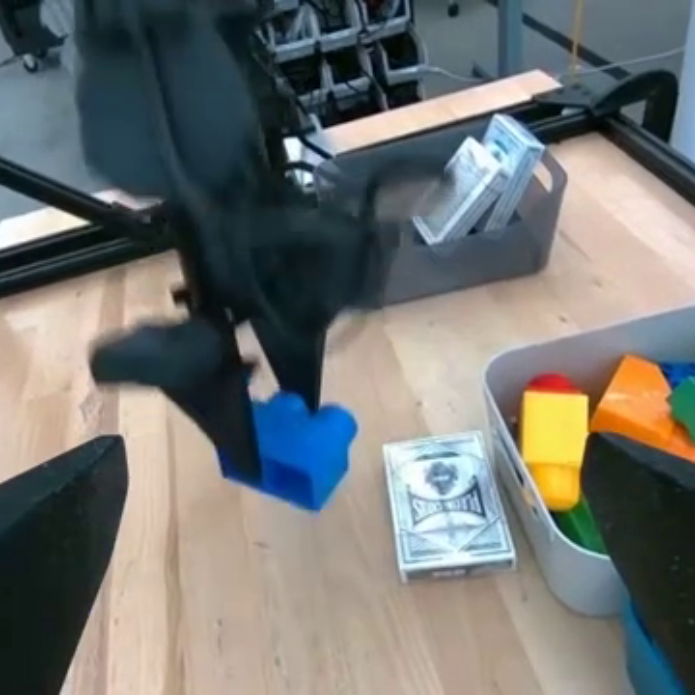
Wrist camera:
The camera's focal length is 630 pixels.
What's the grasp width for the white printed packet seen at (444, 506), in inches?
2.6 in

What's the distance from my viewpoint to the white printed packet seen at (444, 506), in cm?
37.9 cm

